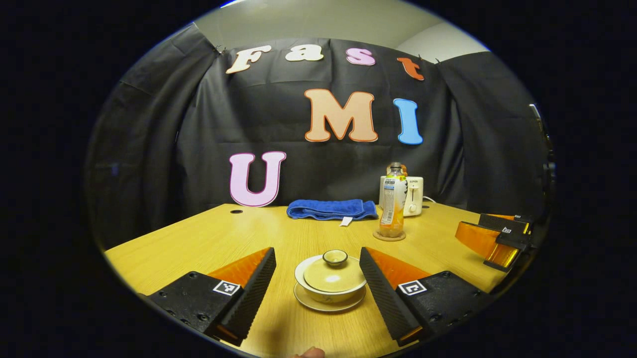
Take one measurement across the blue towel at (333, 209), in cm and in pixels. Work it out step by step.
Actual span ≈ 32.4 cm
Edge pixels: (287, 209), (375, 209)
Span in the image = 375 - 287 = 88 px
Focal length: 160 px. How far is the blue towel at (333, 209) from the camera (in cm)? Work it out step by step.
Depth = focal length * actual span / span in the image = 160 * 32.4 / 88 = 58.9 cm
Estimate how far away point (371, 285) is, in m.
0.096
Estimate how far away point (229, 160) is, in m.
0.701
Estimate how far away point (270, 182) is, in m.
0.711
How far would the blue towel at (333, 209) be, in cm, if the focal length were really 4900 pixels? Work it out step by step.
Depth = focal length * actual span / span in the image = 4900 * 32.4 / 88 = 1804.1 cm
